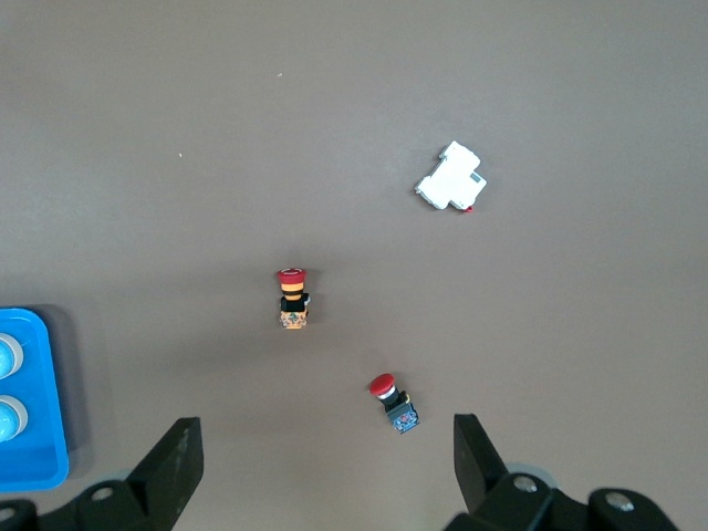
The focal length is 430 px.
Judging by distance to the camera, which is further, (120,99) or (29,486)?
(29,486)

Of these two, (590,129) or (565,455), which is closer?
(590,129)

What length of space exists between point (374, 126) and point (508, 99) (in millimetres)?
177

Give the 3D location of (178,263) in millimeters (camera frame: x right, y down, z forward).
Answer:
(-243, -5, 584)

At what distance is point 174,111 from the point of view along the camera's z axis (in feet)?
1.817

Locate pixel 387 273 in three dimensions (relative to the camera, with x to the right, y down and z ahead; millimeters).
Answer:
(43, 9, 588)

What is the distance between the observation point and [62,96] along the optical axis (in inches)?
21.66

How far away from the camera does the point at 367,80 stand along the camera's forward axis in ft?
1.801

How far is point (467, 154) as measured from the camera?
530mm

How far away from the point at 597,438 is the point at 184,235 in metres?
0.661

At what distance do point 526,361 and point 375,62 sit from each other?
0.456 metres

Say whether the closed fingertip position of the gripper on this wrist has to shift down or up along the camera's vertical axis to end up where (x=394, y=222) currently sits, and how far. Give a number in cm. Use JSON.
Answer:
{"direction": "up", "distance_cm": 11.9}

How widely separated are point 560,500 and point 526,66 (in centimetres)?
56.9

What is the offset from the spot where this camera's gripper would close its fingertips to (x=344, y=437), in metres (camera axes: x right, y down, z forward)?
(-0.006, 0.189, 0.460)

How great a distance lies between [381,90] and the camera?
55.1cm

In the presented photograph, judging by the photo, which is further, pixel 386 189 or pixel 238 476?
pixel 238 476

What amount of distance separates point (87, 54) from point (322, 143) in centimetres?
31.9

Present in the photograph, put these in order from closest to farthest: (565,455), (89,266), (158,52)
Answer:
(158,52) < (89,266) < (565,455)

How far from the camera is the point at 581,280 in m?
0.589

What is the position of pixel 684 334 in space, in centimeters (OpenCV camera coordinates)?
(46.6, 9.6, 60.2)

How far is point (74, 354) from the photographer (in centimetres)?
60.3

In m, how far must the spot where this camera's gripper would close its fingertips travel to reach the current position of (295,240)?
0.433

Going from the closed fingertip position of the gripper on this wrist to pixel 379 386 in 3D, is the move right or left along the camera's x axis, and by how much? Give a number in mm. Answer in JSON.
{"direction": "right", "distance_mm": 43}

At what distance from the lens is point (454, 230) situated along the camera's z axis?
0.579 m

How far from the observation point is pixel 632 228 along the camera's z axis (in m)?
0.579

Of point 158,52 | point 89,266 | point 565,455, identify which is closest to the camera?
point 158,52

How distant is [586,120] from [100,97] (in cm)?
63.6
